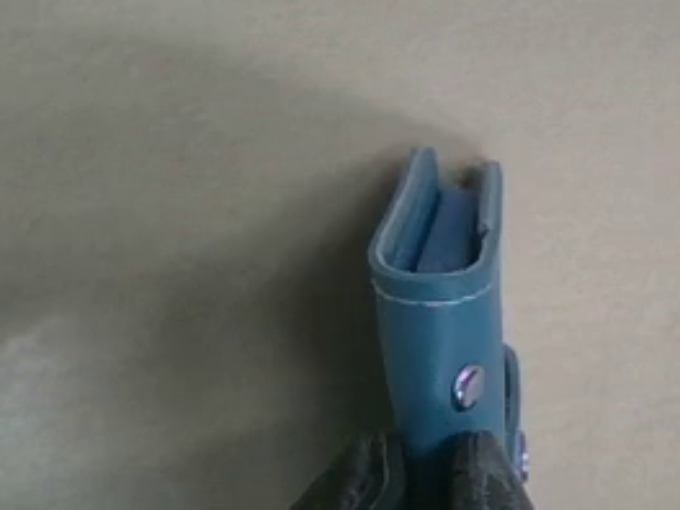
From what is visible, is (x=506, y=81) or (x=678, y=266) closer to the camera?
(x=506, y=81)

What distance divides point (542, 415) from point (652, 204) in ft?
0.183

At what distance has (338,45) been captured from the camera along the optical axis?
0.626 feet

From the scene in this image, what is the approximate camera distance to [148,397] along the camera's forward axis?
18.5cm

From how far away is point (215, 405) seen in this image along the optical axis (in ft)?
0.634

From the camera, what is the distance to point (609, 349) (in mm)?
256

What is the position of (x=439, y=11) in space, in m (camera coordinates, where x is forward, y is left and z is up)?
(0.202, -0.019, 0.044)

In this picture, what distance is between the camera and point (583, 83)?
23.0 centimetres

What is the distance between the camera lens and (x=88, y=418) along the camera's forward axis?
179 mm

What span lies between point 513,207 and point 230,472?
0.254ft

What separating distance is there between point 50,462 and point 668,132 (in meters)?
0.154

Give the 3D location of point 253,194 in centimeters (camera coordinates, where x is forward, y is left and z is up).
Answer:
(18.7, 1.4, 1.0)

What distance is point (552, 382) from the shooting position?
0.246 metres

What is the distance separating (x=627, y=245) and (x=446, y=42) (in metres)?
0.076

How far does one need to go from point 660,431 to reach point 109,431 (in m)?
0.154

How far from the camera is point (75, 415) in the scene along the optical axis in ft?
0.584

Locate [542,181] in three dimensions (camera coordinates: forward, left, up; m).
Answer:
(0.229, -0.043, 0.015)

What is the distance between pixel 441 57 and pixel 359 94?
0.019 meters

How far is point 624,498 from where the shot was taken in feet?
0.903

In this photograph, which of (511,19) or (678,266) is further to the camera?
(678,266)
